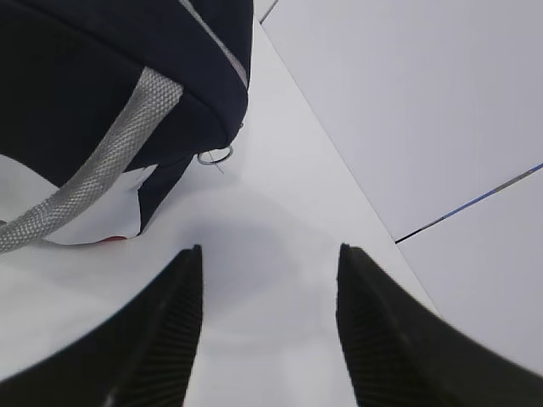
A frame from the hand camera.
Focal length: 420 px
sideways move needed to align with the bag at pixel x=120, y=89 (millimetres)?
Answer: left: 66 mm
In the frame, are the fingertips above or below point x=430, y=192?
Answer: below
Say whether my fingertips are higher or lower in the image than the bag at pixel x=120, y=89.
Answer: lower
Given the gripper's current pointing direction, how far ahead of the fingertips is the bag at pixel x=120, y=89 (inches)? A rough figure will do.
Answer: about 4 in
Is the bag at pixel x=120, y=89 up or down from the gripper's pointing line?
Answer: up
